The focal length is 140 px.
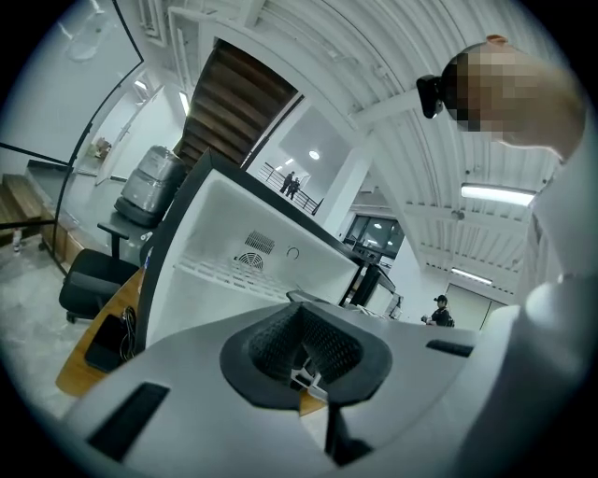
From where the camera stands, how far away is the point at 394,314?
2631mm

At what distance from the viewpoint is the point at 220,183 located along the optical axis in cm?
16.5

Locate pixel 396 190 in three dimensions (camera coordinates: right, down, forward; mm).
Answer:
(1646, -771, 2051)

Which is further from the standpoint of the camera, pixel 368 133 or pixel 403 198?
pixel 403 198

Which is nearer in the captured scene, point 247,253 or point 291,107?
point 247,253

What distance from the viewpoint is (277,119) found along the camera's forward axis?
1.72m

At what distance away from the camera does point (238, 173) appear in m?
0.17

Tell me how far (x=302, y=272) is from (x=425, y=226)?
352.0 cm

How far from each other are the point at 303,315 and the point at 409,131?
6.793ft

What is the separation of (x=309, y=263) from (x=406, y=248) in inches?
250.57

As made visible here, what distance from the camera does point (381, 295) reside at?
403 millimetres

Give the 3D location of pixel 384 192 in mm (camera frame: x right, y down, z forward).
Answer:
(1451, -745, 2136)

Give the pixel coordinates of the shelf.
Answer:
[234, 274]

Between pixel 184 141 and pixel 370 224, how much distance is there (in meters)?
6.67

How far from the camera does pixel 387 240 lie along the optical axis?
540.9cm

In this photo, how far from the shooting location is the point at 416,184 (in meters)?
1.80

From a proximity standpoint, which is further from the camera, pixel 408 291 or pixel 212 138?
pixel 408 291

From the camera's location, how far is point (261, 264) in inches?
16.75
